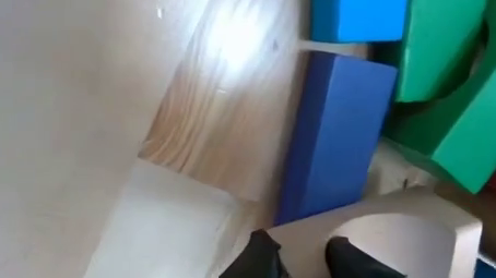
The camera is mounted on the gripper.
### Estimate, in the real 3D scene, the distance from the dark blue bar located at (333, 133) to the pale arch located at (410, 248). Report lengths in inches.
Roughly 1.8 in

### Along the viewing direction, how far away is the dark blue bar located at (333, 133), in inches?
Roughly 4.3 in

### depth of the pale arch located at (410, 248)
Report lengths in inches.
Roughly 4.5 in

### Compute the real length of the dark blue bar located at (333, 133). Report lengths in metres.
Roughly 0.050 m

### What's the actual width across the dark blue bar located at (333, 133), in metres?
Roughly 0.027 m

